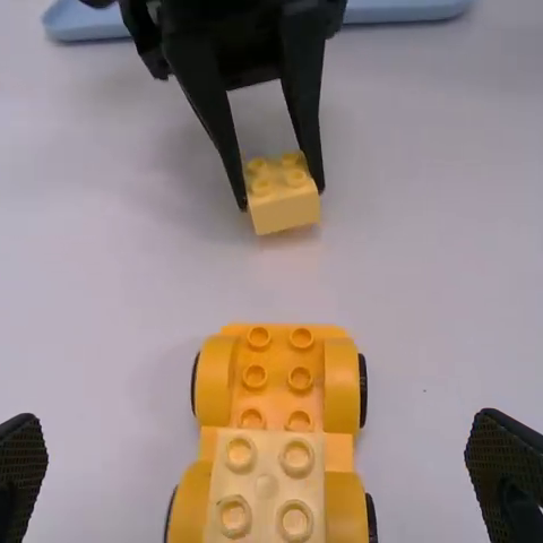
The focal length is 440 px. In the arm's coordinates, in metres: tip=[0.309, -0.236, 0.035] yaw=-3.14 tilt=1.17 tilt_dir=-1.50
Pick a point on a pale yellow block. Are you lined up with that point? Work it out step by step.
Pale yellow block: at (266, 480)
Going straight down, the gripper lands at: (276, 481)
Offset right in the image ≈ -0.002 m
Offset up in the image ≈ 0.000 m
Image right, in the arm's axes = (cos(yaw), sin(yaw)) = (cos(-3.14), sin(-3.14)) = (-1.000, -0.002)
Image up, in the arm's axes = (-sin(yaw), cos(yaw)) = (0.002, -1.000)
Move = offset right × image right + offset up × image up = -0.002 × (-1.000, -0.002) + 0.000 × (0.002, -1.000) = (0.002, 0.000) m
Goal = tip + move = (0.309, -0.236) + (0.002, 0.000) = (0.311, -0.236) m
Length of the move = √(0.002² + 0.000²) = 0.002 m
Lined up (within 0.02 m)? 0.002 < 0.02, so yes
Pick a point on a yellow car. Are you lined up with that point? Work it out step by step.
Yellow car: at (279, 393)
Going straight down, the gripper lands at: (276, 481)
Offset right in the image ≈ 0.001 m
Offset up in the image ≈ 0.034 m
Image right, in the arm's axes = (cos(yaw), sin(yaw)) = (cos(-3.14), sin(-3.14)) = (-1.000, -0.002)
Image up, in the arm's axes = (-sin(yaw), cos(yaw)) = (0.002, -1.000)
Move = offset right × image right + offset up × image up = 0.001 × (-1.000, -0.002) + 0.034 × (0.002, -1.000) = (-0.001, -0.034) m
Goal = tip + move = (0.309, -0.236) + (-0.001, -0.034) = (0.308, -0.270) m
Length of the move = √((-0.001)² + (-0.034)²) = 0.034 m
Lined up (within 0.02 m)? 0.034 ≥ 0.02, so no
